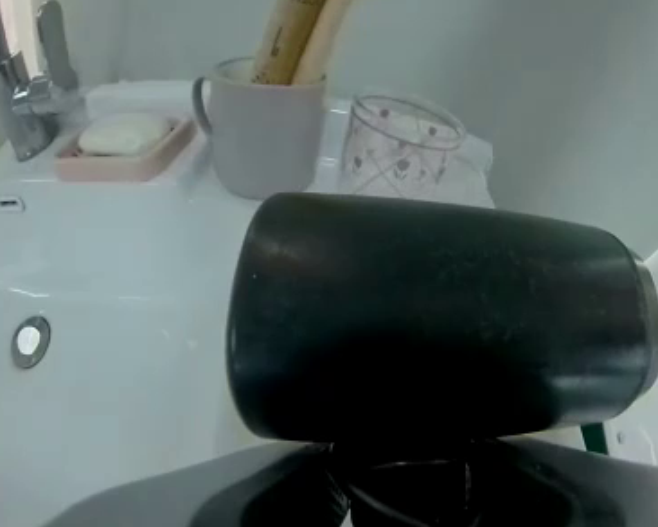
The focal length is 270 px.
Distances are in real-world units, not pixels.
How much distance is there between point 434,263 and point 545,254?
34 mm

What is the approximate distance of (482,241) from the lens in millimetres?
65

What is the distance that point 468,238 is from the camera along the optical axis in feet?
0.216

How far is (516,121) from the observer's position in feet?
1.185

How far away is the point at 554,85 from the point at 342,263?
1.646ft

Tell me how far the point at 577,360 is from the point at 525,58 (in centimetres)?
46.1

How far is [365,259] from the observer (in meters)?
0.067

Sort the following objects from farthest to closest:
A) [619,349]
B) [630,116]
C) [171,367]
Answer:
1. [630,116]
2. [171,367]
3. [619,349]

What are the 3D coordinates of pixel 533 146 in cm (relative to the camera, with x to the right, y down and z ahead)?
(34.7, -22.7, 38.4)

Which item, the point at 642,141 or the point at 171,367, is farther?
the point at 642,141

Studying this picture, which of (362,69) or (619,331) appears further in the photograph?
(362,69)

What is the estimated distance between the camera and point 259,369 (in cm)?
6.8

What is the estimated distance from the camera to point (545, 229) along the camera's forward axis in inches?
2.58

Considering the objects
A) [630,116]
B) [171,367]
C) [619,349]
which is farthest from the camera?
[630,116]

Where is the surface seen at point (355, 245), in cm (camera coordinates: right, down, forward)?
(0.6, -0.5, 6.9)

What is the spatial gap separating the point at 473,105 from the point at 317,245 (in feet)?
1.444

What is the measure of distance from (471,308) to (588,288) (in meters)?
0.038

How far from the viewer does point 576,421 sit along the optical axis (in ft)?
0.182

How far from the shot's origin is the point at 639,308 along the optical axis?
4.8 centimetres

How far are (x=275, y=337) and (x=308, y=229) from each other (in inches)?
1.14

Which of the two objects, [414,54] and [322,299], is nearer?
[322,299]

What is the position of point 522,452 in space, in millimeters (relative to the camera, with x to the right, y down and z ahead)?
(57, 59, 57)

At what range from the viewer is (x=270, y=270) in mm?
72
